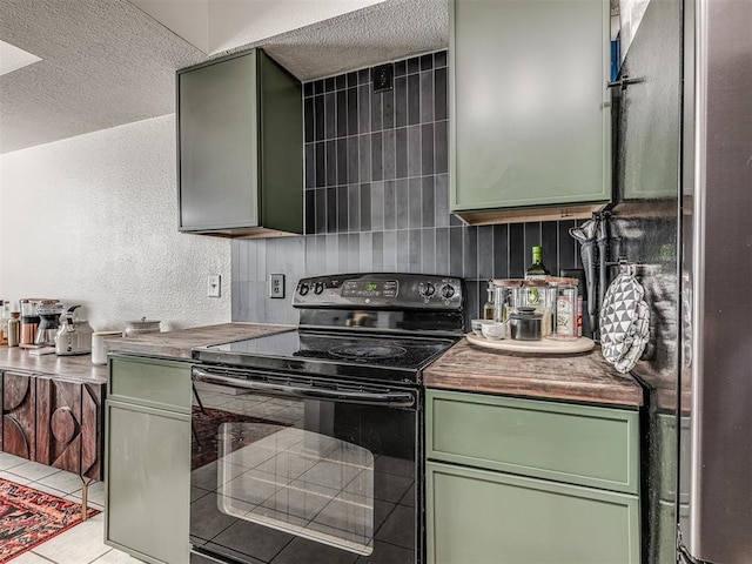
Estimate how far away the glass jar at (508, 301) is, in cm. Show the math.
Opposite edges: (506, 279), (506, 321)
Real span ≈ 16.0 cm
Span in the image = 321 - 279 = 42 px
Focal length ≈ 420 px
Distance = focal length * real span / span in the image = 420 * 16.0 / 42 = 160.0 cm
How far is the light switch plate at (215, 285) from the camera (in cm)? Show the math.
Opposite edges: (214, 274), (214, 297)
Real span ≈ 13.2 cm
Span in the image = 297 - 274 = 23 px
Distance = focal length * real span / span in the image = 420 * 13.2 / 23 = 241.0 cm
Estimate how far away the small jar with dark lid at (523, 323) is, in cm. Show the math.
Opposite edges: (508, 323), (542, 323)
Real span ≈ 10.9 cm
Span in the image = 542 - 508 = 34 px
Distance = focal length * real span / span in the image = 420 * 10.9 / 34 = 134.6 cm
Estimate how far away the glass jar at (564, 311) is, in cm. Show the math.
Opposite edges: (566, 285), (565, 338)
Real span ≈ 17.9 cm
Span in the image = sqrt((566 - 565)^2 + (338 - 285)^2) = 53 px
Distance = focal length * real span / span in the image = 420 * 17.9 / 53 = 141.8 cm
